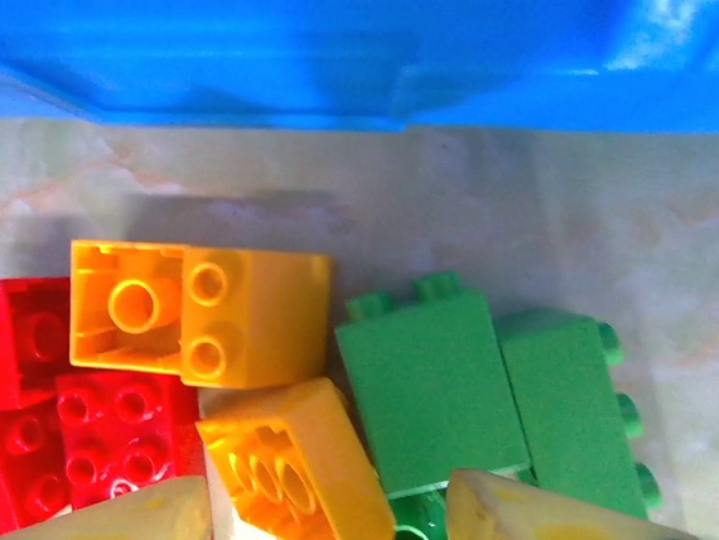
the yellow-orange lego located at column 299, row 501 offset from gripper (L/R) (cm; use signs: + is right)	-0.6
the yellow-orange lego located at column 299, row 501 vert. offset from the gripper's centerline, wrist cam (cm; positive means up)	-0.5
